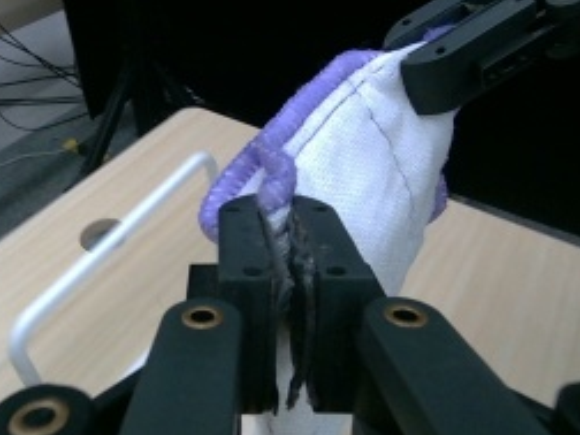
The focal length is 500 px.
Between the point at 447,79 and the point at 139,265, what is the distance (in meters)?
0.381

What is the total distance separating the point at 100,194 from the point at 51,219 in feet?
0.193

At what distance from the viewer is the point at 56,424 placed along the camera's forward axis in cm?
5.1

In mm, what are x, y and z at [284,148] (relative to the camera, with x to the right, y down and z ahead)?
(-2, -17, 123)

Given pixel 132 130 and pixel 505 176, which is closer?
pixel 505 176

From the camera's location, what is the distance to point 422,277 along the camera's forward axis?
0.485 metres

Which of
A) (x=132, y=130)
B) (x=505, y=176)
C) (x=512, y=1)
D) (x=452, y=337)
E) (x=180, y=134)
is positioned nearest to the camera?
(x=452, y=337)

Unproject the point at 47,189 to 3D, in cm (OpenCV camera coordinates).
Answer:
(-72.9, -8.3, 142.6)

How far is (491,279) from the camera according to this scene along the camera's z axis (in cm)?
48.7

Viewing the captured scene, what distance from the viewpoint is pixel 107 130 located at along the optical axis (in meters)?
1.431

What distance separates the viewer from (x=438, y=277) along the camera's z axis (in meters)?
0.486

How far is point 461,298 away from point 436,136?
0.340 meters

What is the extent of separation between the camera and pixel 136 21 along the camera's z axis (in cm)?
130.7

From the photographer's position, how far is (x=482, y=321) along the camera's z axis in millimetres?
453

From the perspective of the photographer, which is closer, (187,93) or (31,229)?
(31,229)

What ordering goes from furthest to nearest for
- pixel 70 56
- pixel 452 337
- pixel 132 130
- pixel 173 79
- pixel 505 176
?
pixel 70 56
pixel 132 130
pixel 173 79
pixel 505 176
pixel 452 337

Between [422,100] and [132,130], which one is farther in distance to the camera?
[132,130]

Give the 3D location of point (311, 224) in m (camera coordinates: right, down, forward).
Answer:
(0.004, 0.001, 0.094)

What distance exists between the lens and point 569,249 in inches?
20.48

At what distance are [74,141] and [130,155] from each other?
112.8 centimetres

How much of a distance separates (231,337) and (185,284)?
0.405 m

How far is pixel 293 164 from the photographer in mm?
119

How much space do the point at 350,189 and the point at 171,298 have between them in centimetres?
34.8
